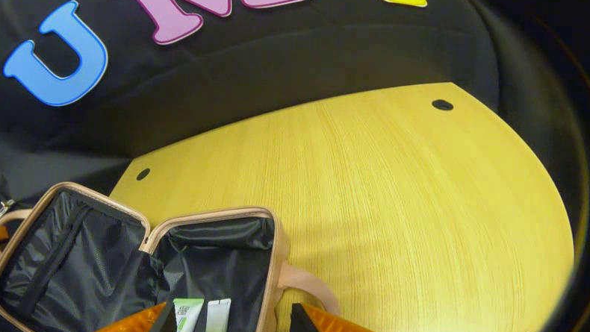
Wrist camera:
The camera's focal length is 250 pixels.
Give the depth of the spot at (190, 268) relative to the camera.
roughly 28.4 centimetres
Estimate the camera's range to the suitcase seen at (166, 289).
roughly 26.1 centimetres
What's the 3D distance the suitcase seen at (166, 289) to the spot at (206, 48)?
roughly 54.1 centimetres
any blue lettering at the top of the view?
Yes, at the upper left.
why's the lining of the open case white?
It isn't, the lining is black.
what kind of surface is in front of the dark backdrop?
It's a light yellowish wood-grain tabletop with a rounded end.
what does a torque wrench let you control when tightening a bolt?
How much torque is applied.
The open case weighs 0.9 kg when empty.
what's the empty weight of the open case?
The case weighs 0.9 kg when empty.
